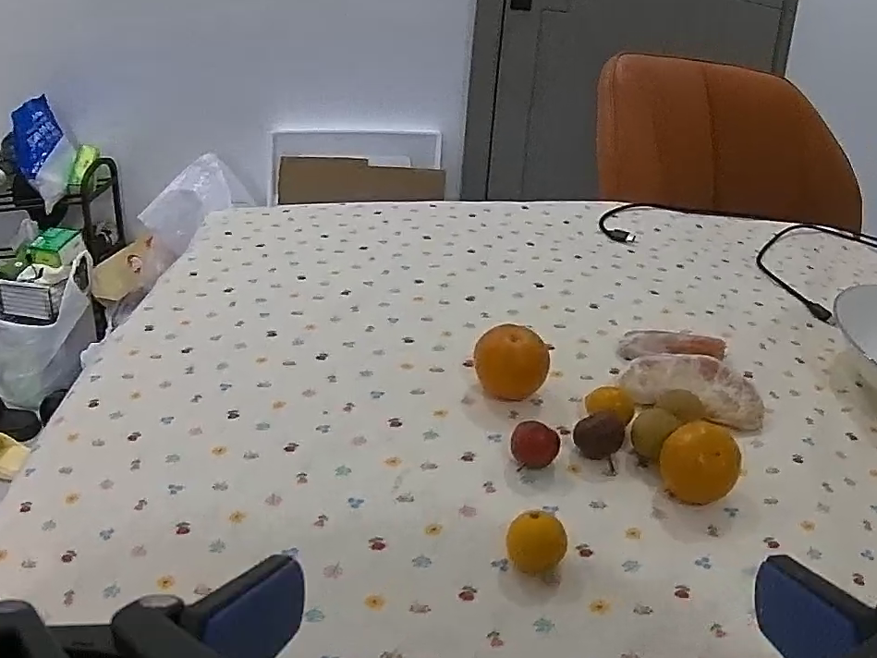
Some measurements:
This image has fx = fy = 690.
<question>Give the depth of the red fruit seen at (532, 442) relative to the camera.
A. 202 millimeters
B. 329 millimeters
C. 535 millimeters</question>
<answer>B</answer>
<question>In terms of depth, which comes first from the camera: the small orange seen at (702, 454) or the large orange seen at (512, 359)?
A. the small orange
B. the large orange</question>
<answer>A</answer>
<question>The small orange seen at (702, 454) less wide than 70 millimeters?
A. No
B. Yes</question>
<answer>B</answer>
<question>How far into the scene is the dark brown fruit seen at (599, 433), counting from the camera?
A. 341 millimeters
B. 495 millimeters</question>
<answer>A</answer>
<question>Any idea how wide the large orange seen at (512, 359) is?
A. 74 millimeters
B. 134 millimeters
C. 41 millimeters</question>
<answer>C</answer>
